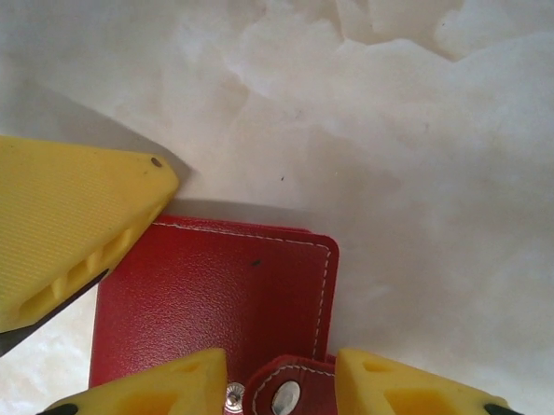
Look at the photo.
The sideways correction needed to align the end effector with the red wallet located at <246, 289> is 0.4 in left.
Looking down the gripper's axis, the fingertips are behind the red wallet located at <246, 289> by 1.0 in.
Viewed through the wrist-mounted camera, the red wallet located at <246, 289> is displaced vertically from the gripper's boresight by 0.2 in up.
